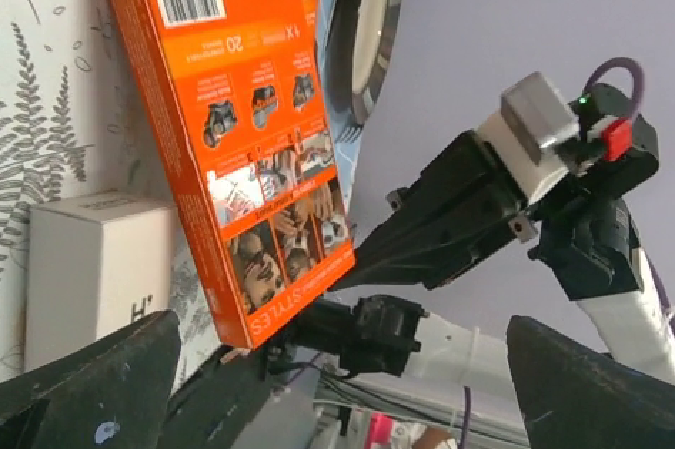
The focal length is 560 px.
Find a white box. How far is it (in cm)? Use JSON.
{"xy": [103, 247], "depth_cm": 20.9}
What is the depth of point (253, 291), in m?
0.273
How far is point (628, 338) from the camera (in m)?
0.491
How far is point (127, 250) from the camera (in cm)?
22.4
